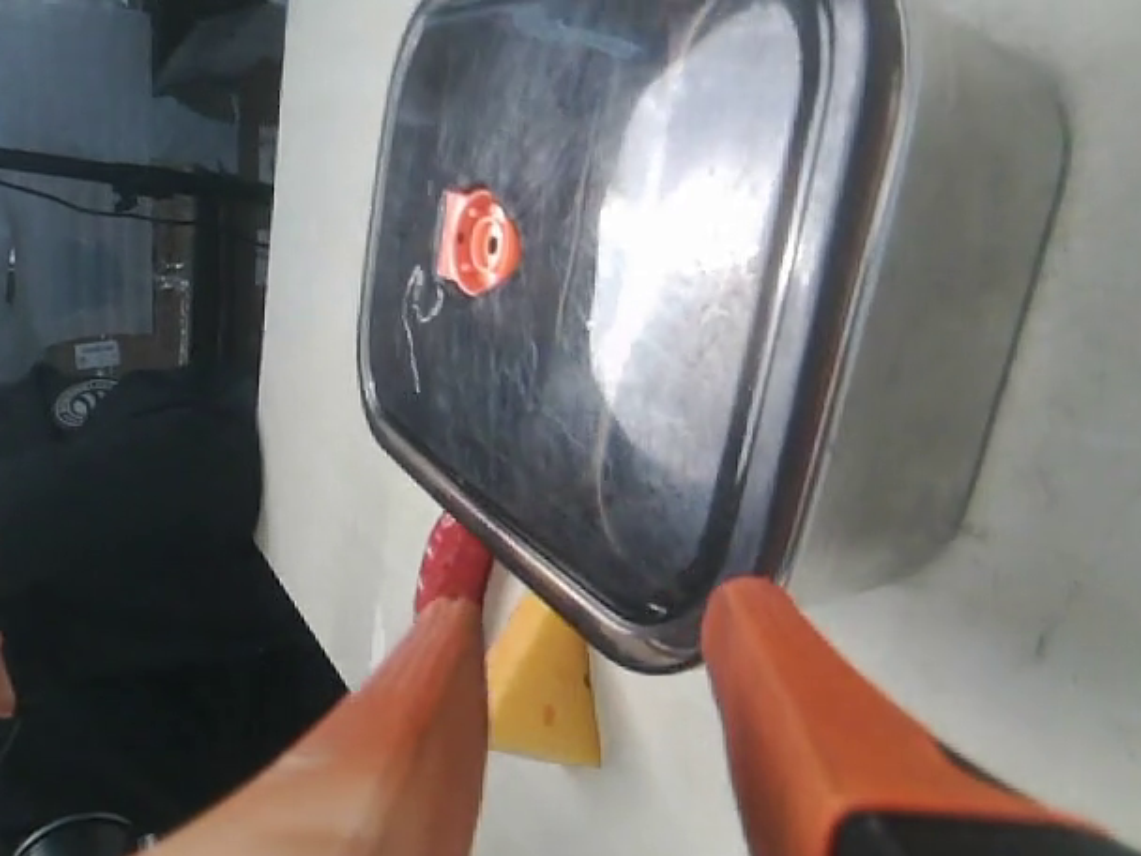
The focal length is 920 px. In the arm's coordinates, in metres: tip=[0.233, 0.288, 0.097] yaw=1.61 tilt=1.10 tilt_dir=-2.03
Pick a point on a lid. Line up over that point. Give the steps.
Lid: pixel (620, 320)
Going straight down, the gripper lands at: (1115, 621)
Gap right in the image ≈ -0.059 m
Gap up in the image ≈ 0.058 m
Image right, in the arm's axes = (cos(yaw), sin(yaw)) = (cos(1.61), sin(1.61)) = (-0.039, 0.999)
Image up, in the arm's axes = (-sin(yaw), cos(yaw)) = (-0.999, -0.039)
Move = gap right × image right + gap up × image up = -0.059 × (-0.039, 0.999) + 0.058 × (-0.999, -0.039) = (-0.056, -0.061) m
Target = tip + move = (0.233, 0.288) + (-0.056, -0.061) = (0.177, 0.227) m
Length of the move = √((-0.056)² + (-0.061)²) = 0.083 m
Lined up to begin with (within 0.02 m)? 0.083 ≥ 0.02, so no
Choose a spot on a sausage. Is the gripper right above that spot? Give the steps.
Sausage: pixel (445, 560)
Going straight down, the gripper lands at: (1115, 621)
Gap right in the image ≈ -0.287 m
Gap up in the image ≈ -0.011 m (measured in the arm's xy plane; from this camera angle, the point appears above the landing spot)
Image right, in the arm's axes = (cos(yaw), sin(yaw)) = (cos(1.61), sin(1.61)) = (-0.039, 0.999)
Image up, in the arm's axes = (-sin(yaw), cos(yaw)) = (-0.999, -0.039)
Move = gap right × image right + gap up × image up = -0.287 × (-0.039, 0.999) + (-0.011) × (-0.999, -0.039) = (0.022, -0.286) m
Target = tip + move = (0.233, 0.288) + (0.022, -0.286) = (0.255, 0.002) m
Length of the move = √(0.022² + (-0.286)²) = 0.287 m
Lined up (within 0.02 m)? 0.287 ≥ 0.02, so no
